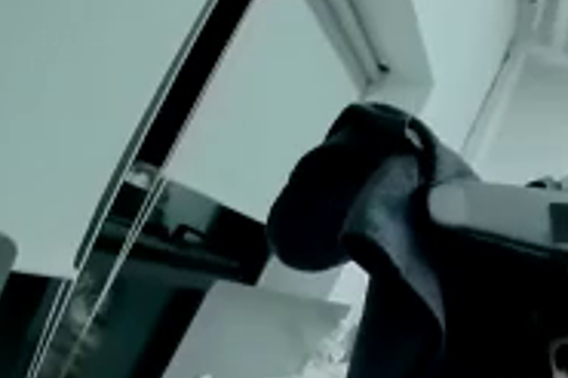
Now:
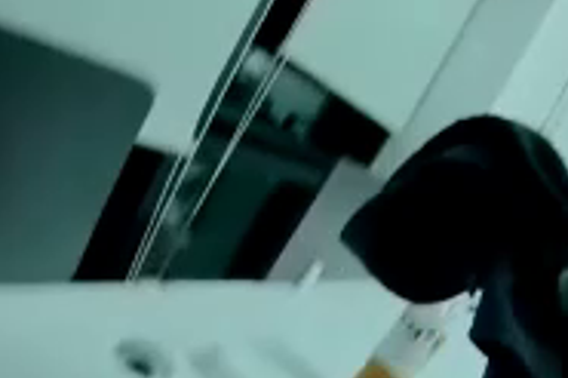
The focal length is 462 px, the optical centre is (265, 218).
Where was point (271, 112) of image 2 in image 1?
[161, 222]
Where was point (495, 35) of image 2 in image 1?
hidden
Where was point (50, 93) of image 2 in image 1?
out of view
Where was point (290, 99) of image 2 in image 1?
[179, 210]
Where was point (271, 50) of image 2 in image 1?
[155, 165]
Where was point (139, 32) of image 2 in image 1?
[15, 172]
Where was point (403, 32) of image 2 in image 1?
[284, 142]
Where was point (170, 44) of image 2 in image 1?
[46, 180]
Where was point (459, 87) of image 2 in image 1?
hidden
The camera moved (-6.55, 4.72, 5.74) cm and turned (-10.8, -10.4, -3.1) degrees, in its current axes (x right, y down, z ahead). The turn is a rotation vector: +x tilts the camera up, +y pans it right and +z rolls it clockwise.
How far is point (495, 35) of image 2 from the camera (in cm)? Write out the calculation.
In image 1: hidden, so can't triangulate
Depth by eye ≈ 133.3 cm
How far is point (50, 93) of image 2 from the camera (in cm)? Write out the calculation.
In image 1: out of view, so can't triangulate
Depth by eye ≈ 34.5 cm
